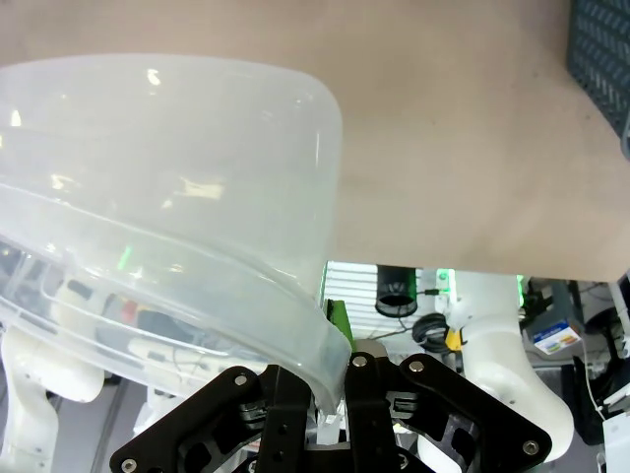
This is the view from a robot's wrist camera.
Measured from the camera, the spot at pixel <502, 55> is 25.2 cm away.
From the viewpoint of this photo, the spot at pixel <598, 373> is 228.5 cm away.
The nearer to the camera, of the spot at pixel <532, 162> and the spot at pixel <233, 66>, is the spot at pixel <233, 66>.
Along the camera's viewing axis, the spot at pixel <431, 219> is 41.0 cm out.
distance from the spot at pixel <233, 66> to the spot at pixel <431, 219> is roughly 27.6 cm
